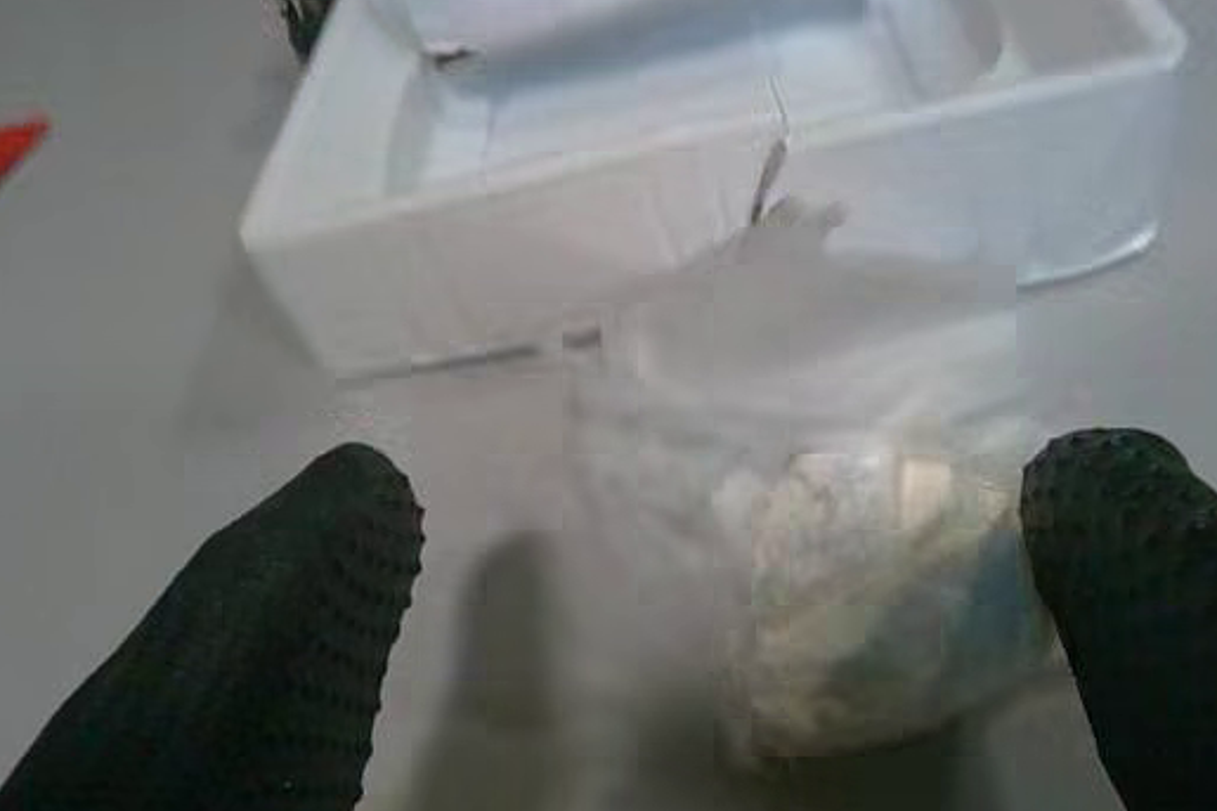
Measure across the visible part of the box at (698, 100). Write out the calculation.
Actual size ~ 14.8 cm
Endpoints: (267, 160), (1180, 35)
Size in pixels = sqrt((1180 - 267)**2 + (160 - 35)**2) = 922 px
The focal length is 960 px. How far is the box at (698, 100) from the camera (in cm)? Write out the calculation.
Distance from the camera = focal length * actual size / size in pixels = 960 * 14.8 / 922 = 15.4 cm
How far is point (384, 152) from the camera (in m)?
0.188
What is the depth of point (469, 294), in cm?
16.1
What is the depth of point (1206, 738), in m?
0.068
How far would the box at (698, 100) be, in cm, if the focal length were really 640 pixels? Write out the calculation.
Distance from the camera = focal length * actual size / size in pixels = 640 * 14.8 / 922 = 10.3 cm
